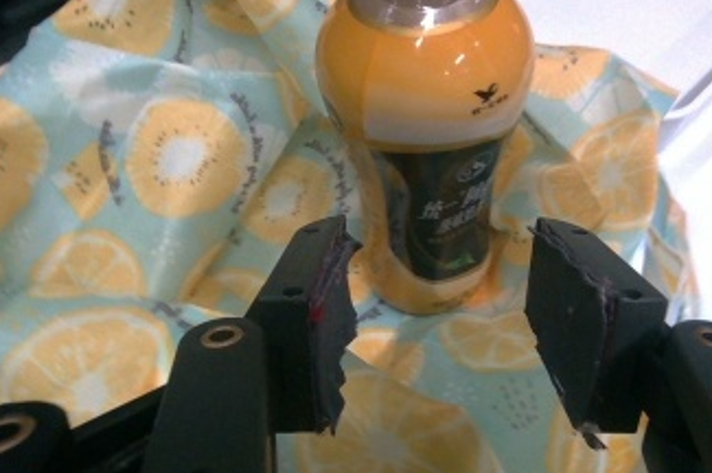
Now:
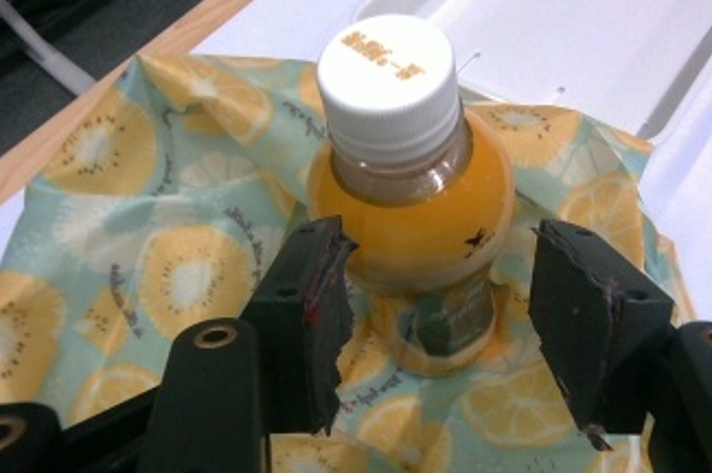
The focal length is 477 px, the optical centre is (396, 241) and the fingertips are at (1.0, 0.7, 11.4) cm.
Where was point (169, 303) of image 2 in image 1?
[156, 173]
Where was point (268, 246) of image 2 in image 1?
[269, 146]
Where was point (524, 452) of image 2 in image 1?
[500, 374]
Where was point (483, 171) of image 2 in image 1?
[508, 19]
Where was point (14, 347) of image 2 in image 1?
out of view
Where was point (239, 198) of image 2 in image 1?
[248, 87]
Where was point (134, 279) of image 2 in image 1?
[125, 144]
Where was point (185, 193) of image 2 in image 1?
[193, 68]
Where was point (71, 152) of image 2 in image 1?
[85, 1]
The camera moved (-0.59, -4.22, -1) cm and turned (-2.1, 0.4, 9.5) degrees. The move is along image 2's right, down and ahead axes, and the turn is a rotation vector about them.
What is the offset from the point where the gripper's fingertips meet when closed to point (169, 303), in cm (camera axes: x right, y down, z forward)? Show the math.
Same point in image 1: (156, 173)
Lens distortion: small
With the camera's turn undone = (156, 173) rotated by (2.1, -0.4, -9.5) degrees = (141, 196)
Disparity in y = 196 - 303 = -107 px
Pixels from centre = 196 - 241 = -45 px
Depth = (focal length * move down - pixels from centre * move ahead) / disparity = (477 * (-4.22) - (-45) * (-1)) / (-107) = (-2012.94 - 45) / (-107) = -2057.94 / (-107) = 19.2 cm
Right of the camera = (x - centre x) * depth / focal length = (169 - 396) * 19.2 / 477 = -9.1 cm
Down from the camera = (y - centre y) * depth / focal length = (303 - 241) * 19.2 / 477 = 2.5 cm
From the fingertips = (right, down, depth) - fingertips = (-9.1, 2.5, 19.2) - (1.0, 0.7, 11.4) = (-10.1, 1.8, 7.8) cm
Would closing now pinch that exact spot? no
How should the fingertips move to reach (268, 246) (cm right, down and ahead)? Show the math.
Same point in image 1: (269, 146)
Lens distortion: small
With the camera's turn undone = (269, 146) rotated by (2.1, -0.4, -9.5) degrees = (249, 150)
Disparity in y = 150 - 246 = -96 px
Pixels from centre = 150 - 241 = -91 px
Depth = (focal length * move down - pixels from centre * move ahead) / disparity = (477 * (-4.22) - (-91) * (-1)) / (-96) = (-2012.94 - 91) / (-96) = -2103.94 / (-96) = 21.9 cm
Right of the camera = (x - centre x) * depth / focal length = (268 - 396) * 21.9 / 477 = -5.9 cm
Down from the camera = (y - centre y) * depth / focal length = (246 - 241) * 21.9 / 477 = 0.2 cm
From the fingertips = (right, down, depth) - fingertips = (-5.9, 0.2, 21.9) - (1.0, 0.7, 11.4) = (-6.9, -0.5, 10.5) cm
Would closing now pinch that exact spot? no
